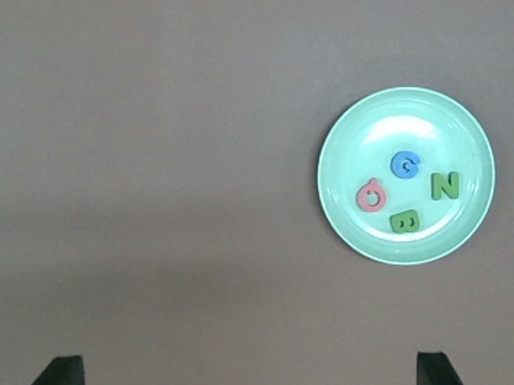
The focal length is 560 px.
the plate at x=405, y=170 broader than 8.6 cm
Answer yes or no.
yes
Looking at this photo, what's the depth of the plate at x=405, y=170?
63.8 cm
